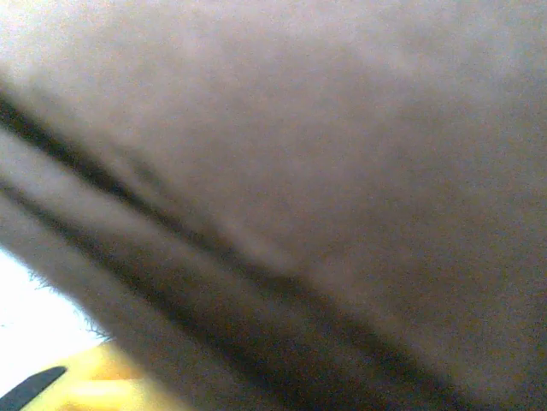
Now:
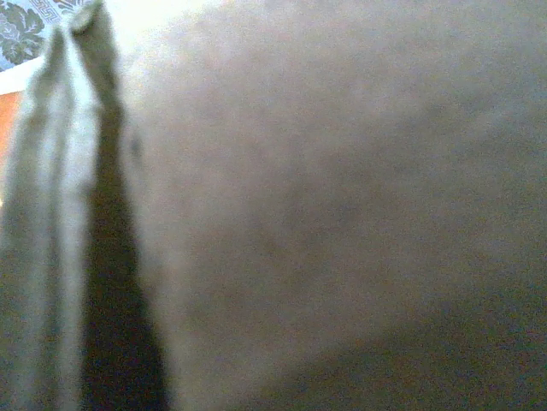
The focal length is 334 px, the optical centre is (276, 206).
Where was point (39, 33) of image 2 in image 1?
out of view
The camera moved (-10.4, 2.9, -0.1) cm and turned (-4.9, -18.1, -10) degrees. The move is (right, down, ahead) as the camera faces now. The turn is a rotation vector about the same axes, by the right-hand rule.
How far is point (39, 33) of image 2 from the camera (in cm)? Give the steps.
Match in image 1: out of view, so can't triangulate
Depth by eye ≈ 33.5 cm
